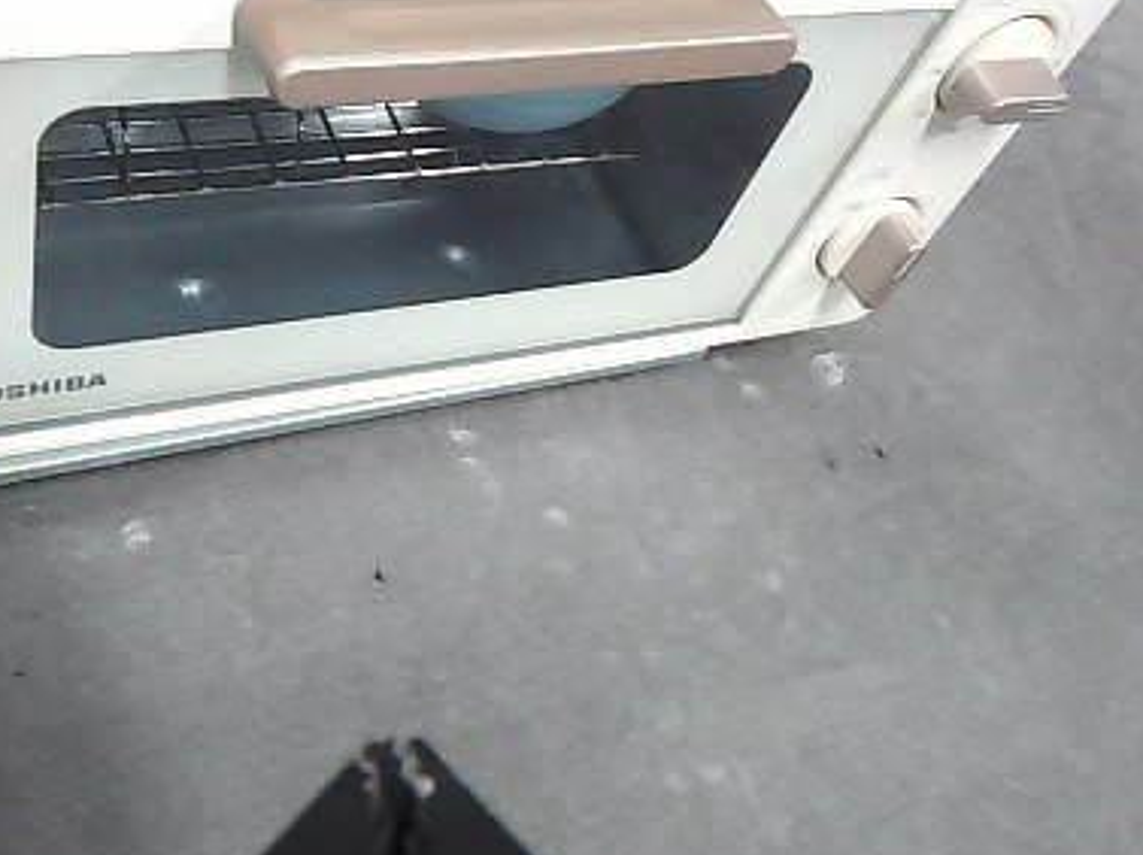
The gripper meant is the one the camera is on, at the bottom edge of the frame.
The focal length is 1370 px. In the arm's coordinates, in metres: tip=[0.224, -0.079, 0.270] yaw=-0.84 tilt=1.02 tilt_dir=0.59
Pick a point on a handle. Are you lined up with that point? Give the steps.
Handle: pixel (513, 43)
Where the gripper would land if it went straight down: below the image
Error right in the image ~ 0.041 m
Error up in the image ~ 0.217 m
Image right, in the arm's axes = (cos(yaw), sin(yaw)) = (cos(-0.84), sin(-0.84)) = (0.667, -0.745)
Image up, in the arm's axes = (-sin(yaw), cos(yaw)) = (0.745, 0.667)
Move = error right * image right + error up * image up = 0.041 * (0.667, -0.745) + 0.217 * (0.745, 0.667) = (0.189, 0.114) m
Target = tip + move = (0.224, -0.079) + (0.189, 0.114) = (0.413, 0.035) m
Distance to move = sqrt(0.189**2 + 0.114**2) = 0.221 m
Lined up (within 0.02 m)? 0.221 >= 0.02, so no
